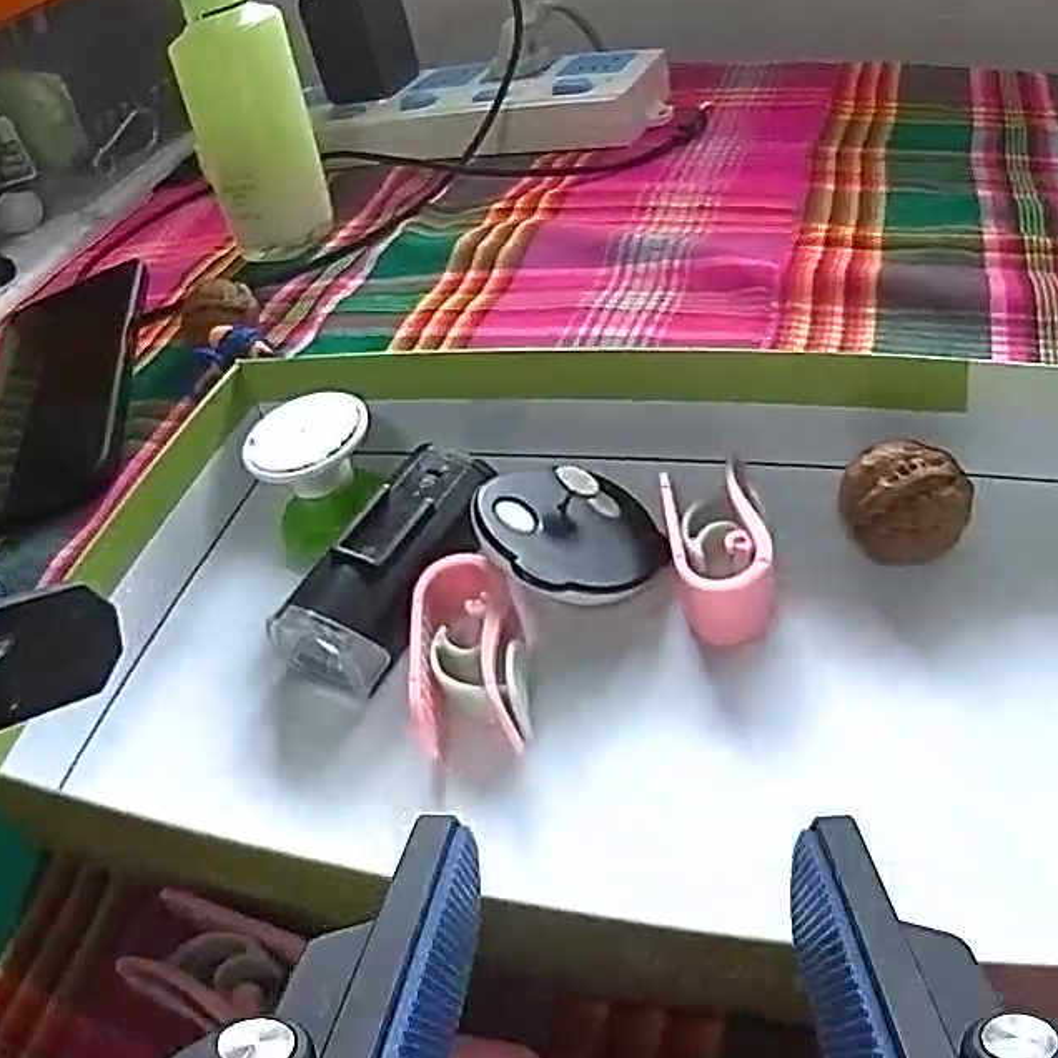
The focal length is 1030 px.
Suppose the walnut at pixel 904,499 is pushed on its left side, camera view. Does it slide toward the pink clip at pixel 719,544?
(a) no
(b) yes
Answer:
a
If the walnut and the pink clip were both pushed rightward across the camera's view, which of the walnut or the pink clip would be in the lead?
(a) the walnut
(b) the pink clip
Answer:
a
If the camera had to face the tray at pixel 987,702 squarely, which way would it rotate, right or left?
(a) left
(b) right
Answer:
b
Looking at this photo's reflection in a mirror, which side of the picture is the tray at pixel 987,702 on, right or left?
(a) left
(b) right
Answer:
a
